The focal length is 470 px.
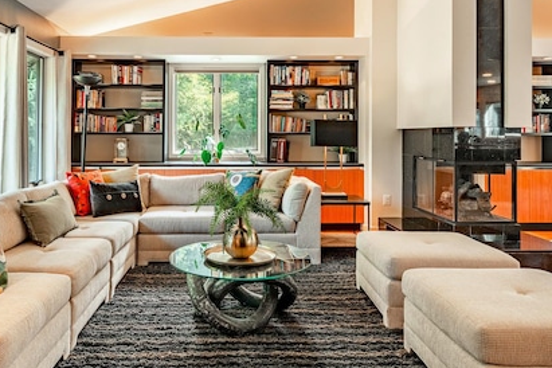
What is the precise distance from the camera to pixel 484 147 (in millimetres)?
4493

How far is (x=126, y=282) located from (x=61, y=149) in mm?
2531

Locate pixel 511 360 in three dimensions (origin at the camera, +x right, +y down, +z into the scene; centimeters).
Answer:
(85, 64, 186)

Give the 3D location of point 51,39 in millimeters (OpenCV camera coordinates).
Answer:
(-2587, -1663, 5143)

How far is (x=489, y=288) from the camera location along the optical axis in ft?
7.50

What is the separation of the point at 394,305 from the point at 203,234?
6.30 ft

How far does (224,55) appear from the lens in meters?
5.93

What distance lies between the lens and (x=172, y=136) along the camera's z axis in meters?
6.35

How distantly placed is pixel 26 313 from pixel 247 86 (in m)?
4.97

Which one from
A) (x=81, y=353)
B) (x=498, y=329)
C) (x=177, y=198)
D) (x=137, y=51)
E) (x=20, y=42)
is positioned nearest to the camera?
(x=498, y=329)

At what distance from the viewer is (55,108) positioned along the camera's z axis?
17.2ft

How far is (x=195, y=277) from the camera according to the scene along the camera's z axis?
9.50ft

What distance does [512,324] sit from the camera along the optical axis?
1.89 m

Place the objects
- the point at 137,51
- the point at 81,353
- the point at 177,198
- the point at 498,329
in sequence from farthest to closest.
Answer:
the point at 137,51, the point at 177,198, the point at 81,353, the point at 498,329

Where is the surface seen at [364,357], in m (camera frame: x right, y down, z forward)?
(0.44, 0.88, 2.53)

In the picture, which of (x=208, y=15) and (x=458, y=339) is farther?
(x=208, y=15)

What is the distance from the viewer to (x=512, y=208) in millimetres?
4668

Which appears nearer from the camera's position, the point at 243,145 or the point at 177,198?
the point at 177,198

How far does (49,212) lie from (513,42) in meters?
4.24

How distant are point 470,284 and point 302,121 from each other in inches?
168

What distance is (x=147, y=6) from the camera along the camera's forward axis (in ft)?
17.6

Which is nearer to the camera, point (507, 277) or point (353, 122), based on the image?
point (507, 277)

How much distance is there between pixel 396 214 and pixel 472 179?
157 cm
